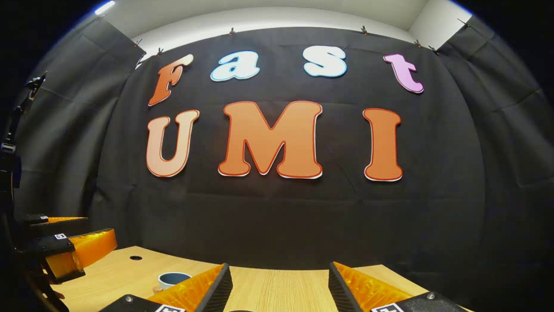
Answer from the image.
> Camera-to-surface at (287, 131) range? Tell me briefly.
Roughly 66.2 centimetres from the viewpoint.
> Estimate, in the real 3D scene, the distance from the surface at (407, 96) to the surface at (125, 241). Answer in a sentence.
That's roughly 146.3 centimetres.
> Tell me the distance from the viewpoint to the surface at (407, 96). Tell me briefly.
Depth: 62.6 centimetres.
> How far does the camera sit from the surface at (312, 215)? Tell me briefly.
Roughly 59.5 centimetres from the viewpoint.
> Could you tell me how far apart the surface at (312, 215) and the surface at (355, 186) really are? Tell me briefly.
Estimated: 18.3 centimetres.
